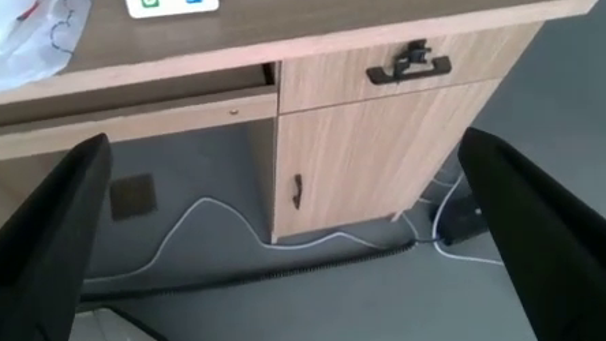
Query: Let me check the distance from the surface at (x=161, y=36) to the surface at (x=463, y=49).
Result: roughly 36.8 centimetres
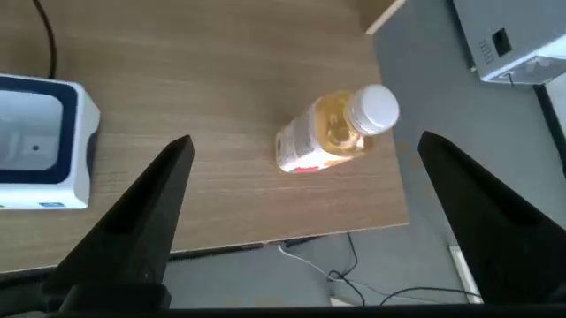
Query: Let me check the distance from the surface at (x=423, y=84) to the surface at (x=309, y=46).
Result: roughly 151.0 centimetres
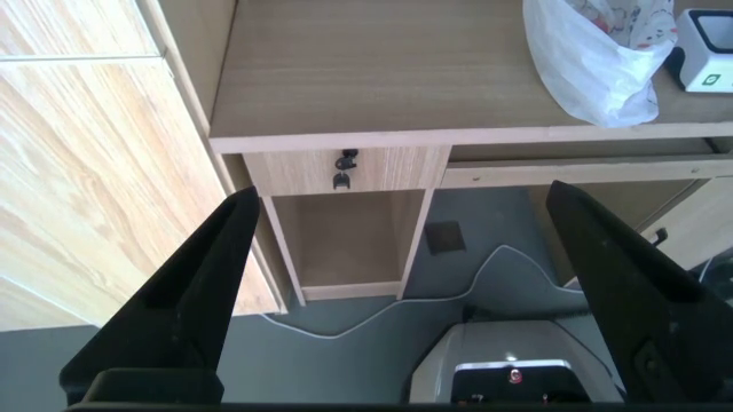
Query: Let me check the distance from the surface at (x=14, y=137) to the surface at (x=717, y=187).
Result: roughly 108.9 centimetres
